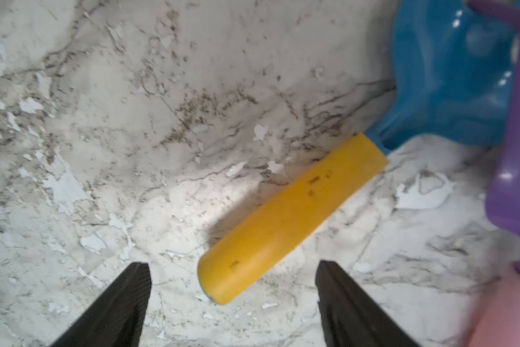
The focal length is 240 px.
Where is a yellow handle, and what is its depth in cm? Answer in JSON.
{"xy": [278, 227], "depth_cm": 10.5}
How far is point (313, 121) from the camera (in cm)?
11.0
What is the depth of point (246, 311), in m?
0.149
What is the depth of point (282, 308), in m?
0.145
